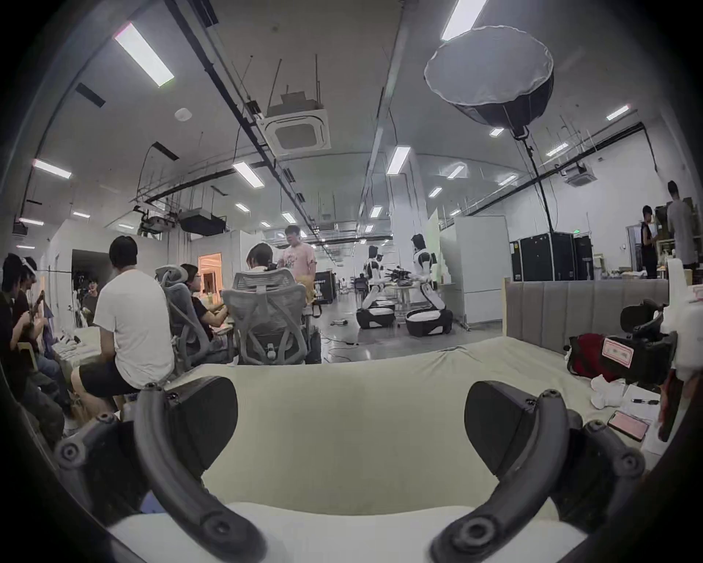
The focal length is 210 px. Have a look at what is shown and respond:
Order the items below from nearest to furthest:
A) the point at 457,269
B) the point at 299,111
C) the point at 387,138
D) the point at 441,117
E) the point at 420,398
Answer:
the point at 420,398, the point at 299,111, the point at 457,269, the point at 441,117, the point at 387,138

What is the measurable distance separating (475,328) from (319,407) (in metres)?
2.958

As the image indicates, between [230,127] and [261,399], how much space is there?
5.778m

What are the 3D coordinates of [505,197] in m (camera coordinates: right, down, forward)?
(5.671, -3.138, 5.929)

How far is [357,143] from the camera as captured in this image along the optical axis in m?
5.253

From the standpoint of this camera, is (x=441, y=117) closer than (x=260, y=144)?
No

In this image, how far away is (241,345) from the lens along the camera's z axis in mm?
1230

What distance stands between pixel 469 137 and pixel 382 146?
279.9cm

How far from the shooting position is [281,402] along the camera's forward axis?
69.5cm

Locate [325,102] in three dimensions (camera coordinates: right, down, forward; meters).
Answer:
(-0.589, -4.052, 3.518)

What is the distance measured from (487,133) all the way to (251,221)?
8.895m

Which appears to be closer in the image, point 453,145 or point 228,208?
point 453,145

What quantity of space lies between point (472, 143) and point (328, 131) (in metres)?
5.267

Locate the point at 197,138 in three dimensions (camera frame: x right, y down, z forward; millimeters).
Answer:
(-4043, -3762, 3570)

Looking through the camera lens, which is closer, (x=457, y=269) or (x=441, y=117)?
(x=457, y=269)

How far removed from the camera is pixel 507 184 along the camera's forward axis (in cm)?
592.0

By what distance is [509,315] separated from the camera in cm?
104.8

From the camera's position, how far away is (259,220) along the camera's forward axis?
24.912 ft

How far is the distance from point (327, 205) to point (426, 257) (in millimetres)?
6325

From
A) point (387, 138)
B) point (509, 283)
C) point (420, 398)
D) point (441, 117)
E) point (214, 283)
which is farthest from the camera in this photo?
point (214, 283)

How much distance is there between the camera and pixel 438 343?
245.9 cm

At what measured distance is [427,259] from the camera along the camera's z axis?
2890mm

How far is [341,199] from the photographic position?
8105 millimetres
